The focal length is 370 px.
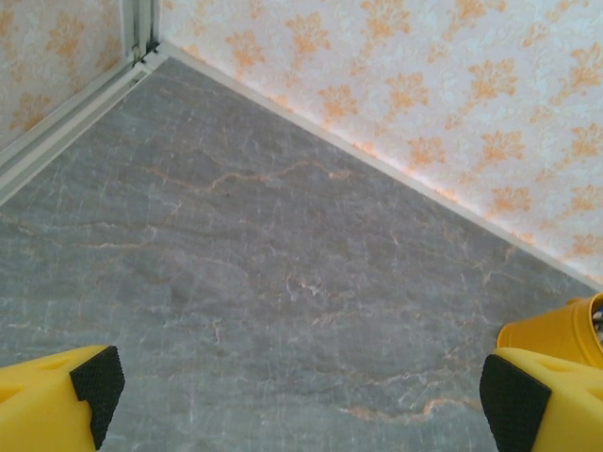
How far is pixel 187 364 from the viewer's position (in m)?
0.318

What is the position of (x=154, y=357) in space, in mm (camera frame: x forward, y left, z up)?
(312, 120, -111)

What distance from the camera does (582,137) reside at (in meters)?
0.427

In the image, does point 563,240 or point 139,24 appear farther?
point 563,240

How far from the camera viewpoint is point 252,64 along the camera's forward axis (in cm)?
50.5

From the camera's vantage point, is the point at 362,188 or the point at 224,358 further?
the point at 362,188

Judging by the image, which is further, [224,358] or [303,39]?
[303,39]

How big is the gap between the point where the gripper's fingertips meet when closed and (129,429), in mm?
259

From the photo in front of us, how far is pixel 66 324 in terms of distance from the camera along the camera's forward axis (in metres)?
0.302

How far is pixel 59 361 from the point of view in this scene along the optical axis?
81 mm

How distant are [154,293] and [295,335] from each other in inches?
5.48

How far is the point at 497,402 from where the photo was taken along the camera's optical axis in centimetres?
8.7

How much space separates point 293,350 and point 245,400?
6.3cm

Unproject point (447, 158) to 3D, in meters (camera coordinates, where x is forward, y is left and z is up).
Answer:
(0.510, -0.207, 0.094)

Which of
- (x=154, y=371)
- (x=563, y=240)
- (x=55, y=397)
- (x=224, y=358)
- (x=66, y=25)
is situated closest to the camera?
(x=55, y=397)

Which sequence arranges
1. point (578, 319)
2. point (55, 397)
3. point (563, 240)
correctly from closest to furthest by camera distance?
point (55, 397) → point (578, 319) → point (563, 240)

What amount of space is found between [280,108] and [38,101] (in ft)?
0.943

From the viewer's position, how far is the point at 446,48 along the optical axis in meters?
0.406

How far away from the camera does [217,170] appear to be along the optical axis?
42.9cm

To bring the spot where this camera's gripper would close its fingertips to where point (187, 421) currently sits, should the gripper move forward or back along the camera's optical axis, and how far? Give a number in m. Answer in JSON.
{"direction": "forward", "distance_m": 0.204}

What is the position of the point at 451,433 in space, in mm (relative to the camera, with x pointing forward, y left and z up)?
(365, -154, -206)

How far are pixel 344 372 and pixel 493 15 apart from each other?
386 mm

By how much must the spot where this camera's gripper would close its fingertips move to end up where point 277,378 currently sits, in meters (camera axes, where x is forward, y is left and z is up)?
(0.244, 0.019, -0.103)

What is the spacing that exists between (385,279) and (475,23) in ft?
0.946

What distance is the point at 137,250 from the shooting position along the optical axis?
1.156 feet

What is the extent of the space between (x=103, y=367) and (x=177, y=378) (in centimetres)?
25.0

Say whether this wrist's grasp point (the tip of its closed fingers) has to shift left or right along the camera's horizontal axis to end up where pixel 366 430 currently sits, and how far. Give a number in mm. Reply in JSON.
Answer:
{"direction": "right", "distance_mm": 63}
